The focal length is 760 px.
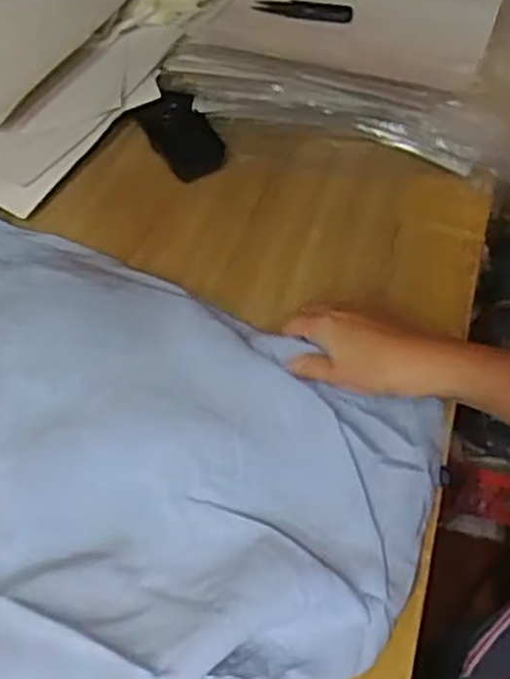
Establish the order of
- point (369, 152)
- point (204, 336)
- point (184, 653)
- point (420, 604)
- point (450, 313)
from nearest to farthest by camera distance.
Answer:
1. point (184, 653)
2. point (420, 604)
3. point (204, 336)
4. point (450, 313)
5. point (369, 152)

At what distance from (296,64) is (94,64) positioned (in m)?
0.209

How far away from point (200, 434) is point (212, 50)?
37.1 cm

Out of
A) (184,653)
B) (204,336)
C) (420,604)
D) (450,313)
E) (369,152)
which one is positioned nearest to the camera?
(184,653)

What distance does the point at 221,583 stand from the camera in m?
0.437

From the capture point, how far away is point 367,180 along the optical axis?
25.77 inches

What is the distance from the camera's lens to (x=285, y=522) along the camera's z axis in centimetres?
46.7

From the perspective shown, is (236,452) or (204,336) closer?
(236,452)

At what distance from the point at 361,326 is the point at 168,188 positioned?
25.8 centimetres

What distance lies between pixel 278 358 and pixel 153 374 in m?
0.085

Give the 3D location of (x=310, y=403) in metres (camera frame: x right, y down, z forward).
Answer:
(0.036, 0.041, 0.500)

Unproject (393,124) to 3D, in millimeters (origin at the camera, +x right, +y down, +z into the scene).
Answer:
(119, -186, 642)

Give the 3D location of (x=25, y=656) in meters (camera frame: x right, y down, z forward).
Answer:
(-0.117, 0.161, 0.396)

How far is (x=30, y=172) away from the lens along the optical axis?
2.099 feet

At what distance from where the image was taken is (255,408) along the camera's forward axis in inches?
19.57

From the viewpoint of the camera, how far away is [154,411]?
499 mm

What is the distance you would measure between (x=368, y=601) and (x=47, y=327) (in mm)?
279

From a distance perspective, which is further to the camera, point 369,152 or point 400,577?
point 369,152

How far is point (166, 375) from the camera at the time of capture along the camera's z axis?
512 millimetres

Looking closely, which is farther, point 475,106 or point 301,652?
point 475,106

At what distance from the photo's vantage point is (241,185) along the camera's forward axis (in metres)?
0.660

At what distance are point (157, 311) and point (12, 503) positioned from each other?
163 mm

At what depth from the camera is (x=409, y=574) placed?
1.462ft
